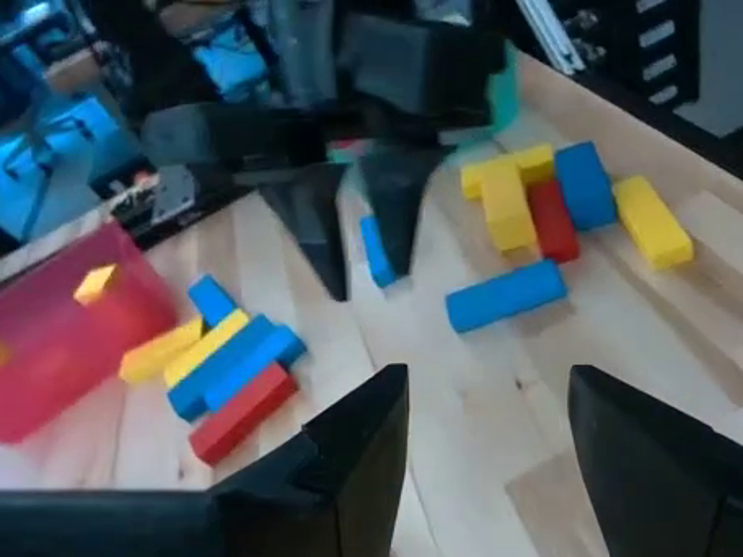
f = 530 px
Scanning this image left to right, as in English, would you reach the blue block seen at column 522, row 290 before or after the centre?
after
Which way in the image should the blue block seen at column 522, row 290 be dragged so it ends up nearer the red block seen at column 228, row 425, right or left?
left
Scanning the photo from its right edge to its left, does the centre come before or after the yellow block seen at column 659, row 235?
after
Someone behind the camera is looking at the yellow block seen at column 659, row 235. Which way should they turn their head to see the red block seen at column 228, row 425, left or right?
left
